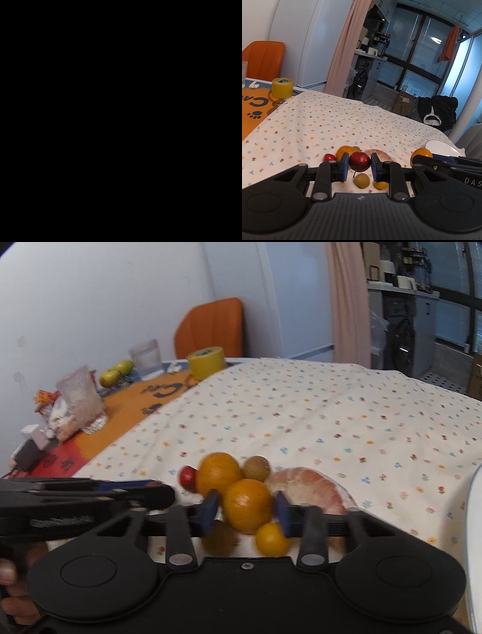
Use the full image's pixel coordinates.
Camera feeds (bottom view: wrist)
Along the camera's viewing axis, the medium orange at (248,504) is 0.139 m out.
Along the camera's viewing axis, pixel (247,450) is 0.239 m out.
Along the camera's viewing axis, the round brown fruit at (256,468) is 0.188 m out.
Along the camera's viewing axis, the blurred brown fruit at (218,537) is 0.147 m out.
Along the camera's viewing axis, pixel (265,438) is 0.250 m out.
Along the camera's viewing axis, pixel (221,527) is 0.151 m out.
